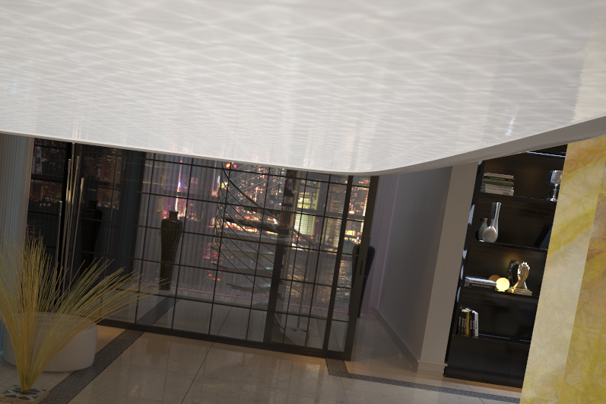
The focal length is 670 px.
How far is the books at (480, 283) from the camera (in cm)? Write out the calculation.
Edge pixels: (464, 281), (496, 285)
Actual size ≈ 31.6 cm
Size in the image = √((496 - 464)² + (285 - 281)²) = 32 px
Distance = focal length · actual size / size in the image = 670 · 31.6 / 32 = 661.6 cm
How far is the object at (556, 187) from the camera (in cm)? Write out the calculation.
Edge pixels: (556, 169), (552, 201)
Actual size ≈ 31.4 cm
Size in the image = √((556 - 552)² + (201 - 169)²) = 32 px
Distance = focal length · actual size / size in the image = 670 · 31.4 / 32 = 657.4 cm
